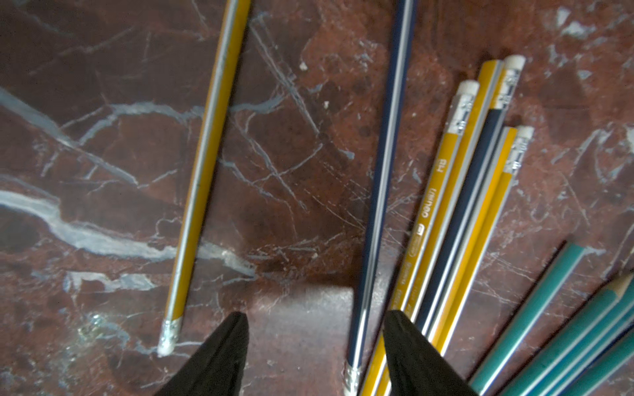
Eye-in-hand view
the navy pencil seen at x=379, y=192 horizontal offset from tool tip:
right by 2.8 cm
in-hand camera vertical offset from the gripper's centerline to the yellow pencils seen at x=430, y=202:
up by 4.3 cm
the yellow pencils seen at x=430, y=202 side relative to gripper (left/right):
right
the navy pencil seen at x=379, y=192 along-axis offset from the fingertips:
2.5 cm
